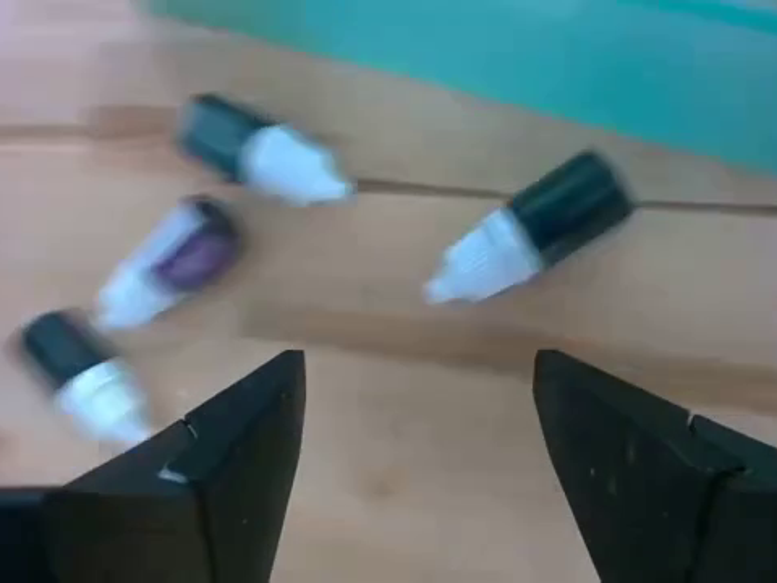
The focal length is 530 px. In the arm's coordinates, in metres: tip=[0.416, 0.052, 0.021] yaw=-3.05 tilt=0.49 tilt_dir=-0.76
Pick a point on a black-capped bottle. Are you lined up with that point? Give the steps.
Black-capped bottle: pixel (533, 225)
Going straight down, the gripper lands at: (458, 363)
Error right in the picture ≈ 0.019 m
Error up in the picture ≈ 0.032 m
Picture right, in the arm's axes = (cos(yaw), sin(yaw)) = (cos(-3.05), sin(-3.05)) = (-0.996, -0.091)
Picture up, in the arm's axes = (-sin(yaw), cos(yaw)) = (0.091, -0.996)
Move = error right × picture right + error up × picture up = 0.019 × (-0.996, -0.091) + 0.032 × (0.091, -0.996) = (-0.016, -0.034) m
Target = tip + move = (0.416, 0.052) + (-0.016, -0.034) = (0.400, 0.018) m
Distance to move = √((-0.016)² + (-0.034)²) = 0.038 m
Lined up (within 0.02 m)? 0.038 ≥ 0.02, so no
